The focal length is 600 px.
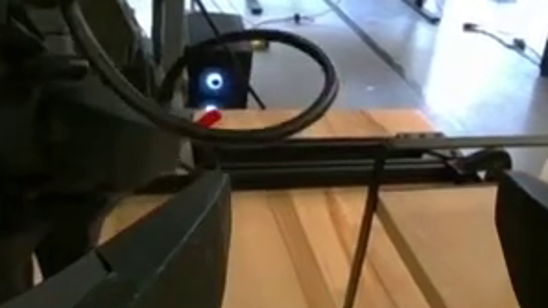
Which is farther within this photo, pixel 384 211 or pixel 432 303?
pixel 384 211

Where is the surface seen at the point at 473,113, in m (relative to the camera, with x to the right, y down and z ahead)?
(1.005, -0.203, 2.931)

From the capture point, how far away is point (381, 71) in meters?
3.336

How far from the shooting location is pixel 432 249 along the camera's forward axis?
0.299m

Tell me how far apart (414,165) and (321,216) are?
14.3 cm

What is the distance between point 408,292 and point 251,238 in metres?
0.142

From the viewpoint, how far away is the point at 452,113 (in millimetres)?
2906

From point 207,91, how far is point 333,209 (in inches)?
58.02

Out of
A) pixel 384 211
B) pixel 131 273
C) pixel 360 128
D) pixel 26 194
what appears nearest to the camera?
pixel 131 273

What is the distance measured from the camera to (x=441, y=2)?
463.7 cm

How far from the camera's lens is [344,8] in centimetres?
442.5

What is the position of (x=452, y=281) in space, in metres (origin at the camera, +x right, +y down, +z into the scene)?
(0.084, 0.059, 0.278)

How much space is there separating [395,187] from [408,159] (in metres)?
0.050

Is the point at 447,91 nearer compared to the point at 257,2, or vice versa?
the point at 447,91

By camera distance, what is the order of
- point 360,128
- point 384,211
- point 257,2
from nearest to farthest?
1. point 384,211
2. point 360,128
3. point 257,2

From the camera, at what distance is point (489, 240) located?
0.307 meters

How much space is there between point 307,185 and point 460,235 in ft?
1.032

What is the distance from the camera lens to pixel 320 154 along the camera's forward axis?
0.663 m

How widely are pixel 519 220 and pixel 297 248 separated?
43.8 centimetres

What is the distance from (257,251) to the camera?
0.522 meters

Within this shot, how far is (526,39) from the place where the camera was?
3.923 meters

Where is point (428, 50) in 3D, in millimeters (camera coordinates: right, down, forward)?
(997, -660, 3725)

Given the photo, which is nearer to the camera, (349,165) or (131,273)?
(131,273)
